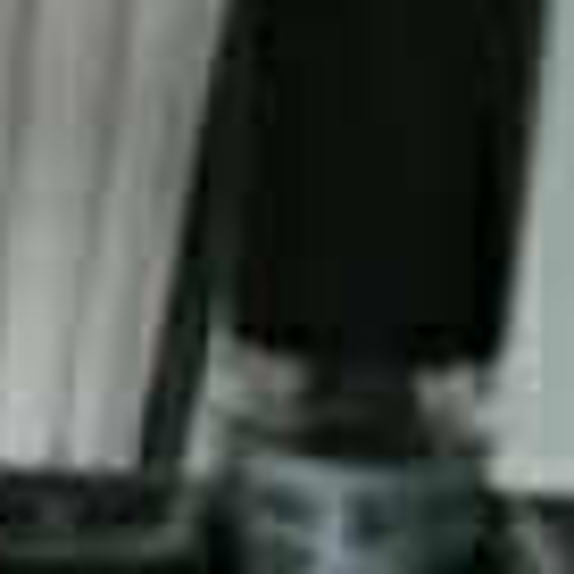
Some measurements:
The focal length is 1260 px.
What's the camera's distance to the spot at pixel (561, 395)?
The camera is 279 millimeters from the spot at pixel (561, 395).

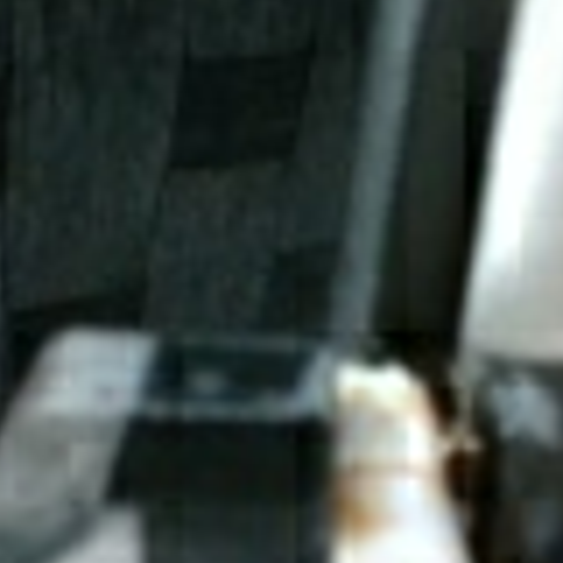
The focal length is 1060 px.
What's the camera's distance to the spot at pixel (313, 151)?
The camera is 274 millimeters from the spot at pixel (313, 151).

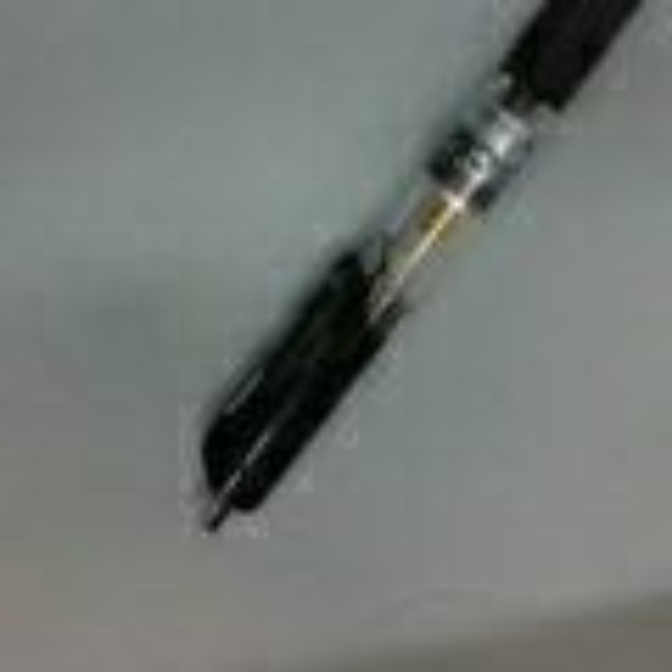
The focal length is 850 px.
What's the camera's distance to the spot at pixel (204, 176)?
The camera is 142 millimeters from the spot at pixel (204, 176).

